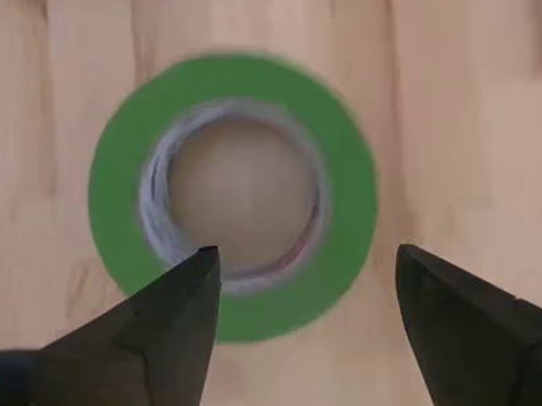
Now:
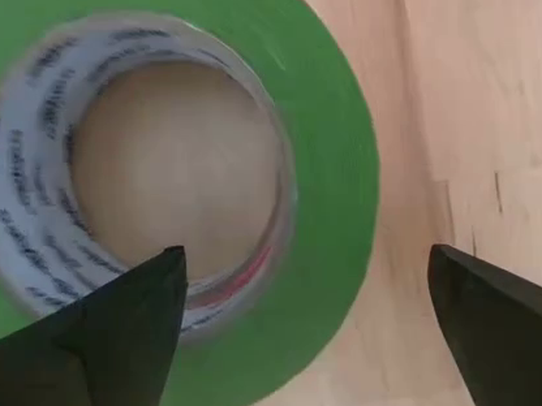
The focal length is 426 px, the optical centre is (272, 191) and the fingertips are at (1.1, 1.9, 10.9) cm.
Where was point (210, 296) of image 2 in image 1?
[265, 269]
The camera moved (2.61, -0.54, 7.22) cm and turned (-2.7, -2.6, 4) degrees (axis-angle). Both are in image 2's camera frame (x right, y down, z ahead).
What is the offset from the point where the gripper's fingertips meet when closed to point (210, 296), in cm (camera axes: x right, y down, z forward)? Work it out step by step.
Match in image 1: (265, 269)
Lens distortion: small
Corrected for the turn = (265, 269) rotated by (2.7, 2.6, -4) degrees = (289, 248)
Disparity in x = 289 − 210 = 79 px
Pixels from centre = 289 − 272 = 17 px
Depth = (focal length × move right − pixels from centre × move ahead) / disparity = (426 × 2.61 − 17 × 7.22) / 79 = (1111.86 − 122.74) / 79 = 989.12 / 79 = 12.5 cm
Right of the camera = (x − centre x) × depth / focal length = (210 − 272) × 12.5 / 426 = -1.8 cm
Down from the camera = (y − centre y) × depth / focal length = (296 − 191) × 12.5 / 426 = 3.1 cm
Offset = (right, down, depth) − fingertips = (-1.8, 3.1, 12.5) − (1.1, 1.9, 10.9) = (-2.9, 1.2, 1.6) cm
Between the fingers? maybe
